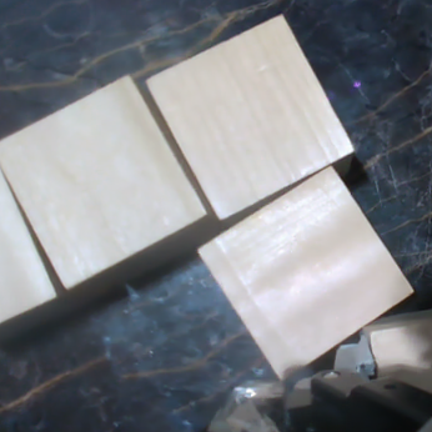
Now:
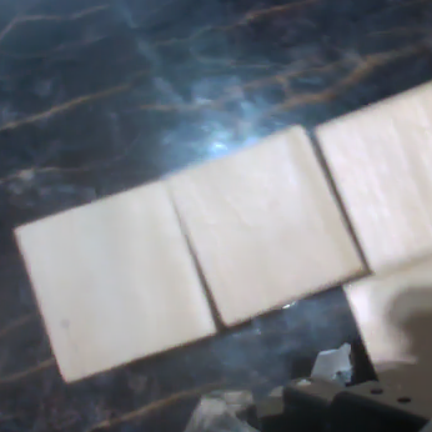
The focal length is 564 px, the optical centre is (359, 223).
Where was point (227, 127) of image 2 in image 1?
hidden
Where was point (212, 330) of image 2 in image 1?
[53, 295]
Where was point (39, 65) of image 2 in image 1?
out of view
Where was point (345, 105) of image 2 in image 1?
hidden
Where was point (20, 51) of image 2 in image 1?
out of view
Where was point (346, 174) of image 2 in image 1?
[181, 120]
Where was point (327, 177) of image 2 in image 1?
[162, 126]
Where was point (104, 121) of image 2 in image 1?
out of view
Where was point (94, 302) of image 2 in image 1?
out of view
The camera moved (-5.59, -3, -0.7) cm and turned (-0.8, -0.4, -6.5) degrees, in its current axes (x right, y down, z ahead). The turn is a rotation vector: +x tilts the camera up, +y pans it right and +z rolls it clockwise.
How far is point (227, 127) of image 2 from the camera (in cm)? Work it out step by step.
In image 1: hidden, so can't triangulate
Depth ~ 27.7 cm
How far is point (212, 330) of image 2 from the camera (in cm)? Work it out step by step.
In image 1: (53, 295)
Lens distortion: small
Corrected for the turn = (53, 295) rotated by (0.8, 0.4, 6.5) degrees = (53, 252)
Disparity in x = 53 - 212 = -159 px
Pixels from centre = 53 - 359 = -306 px
Depth = (focal length * move right - pixels from centre * move ahead) / disparity = (564 * (-5.59) - (-306) * (-0.7)) / (-159) = (-3152.76 - 214.2) / (-159) = -3366.96 / (-159) = 21.2 cm
